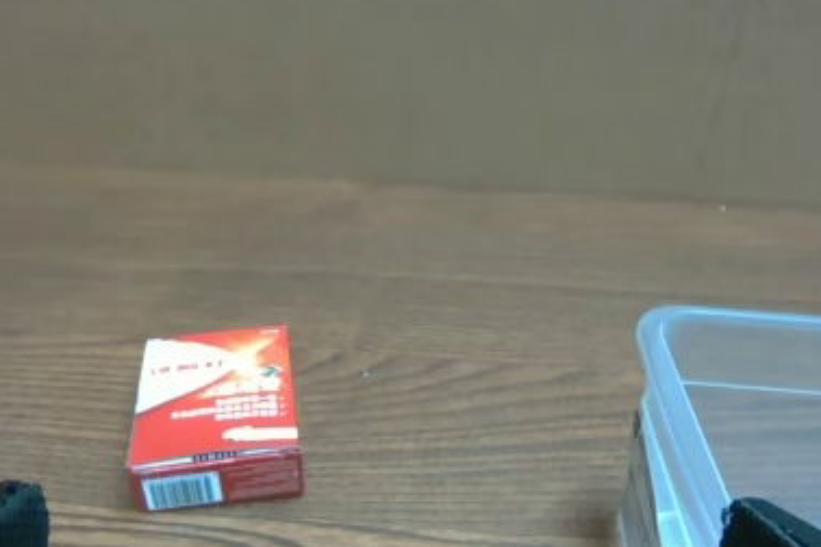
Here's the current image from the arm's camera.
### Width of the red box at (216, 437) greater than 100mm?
No

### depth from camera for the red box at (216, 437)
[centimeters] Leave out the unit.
29.6

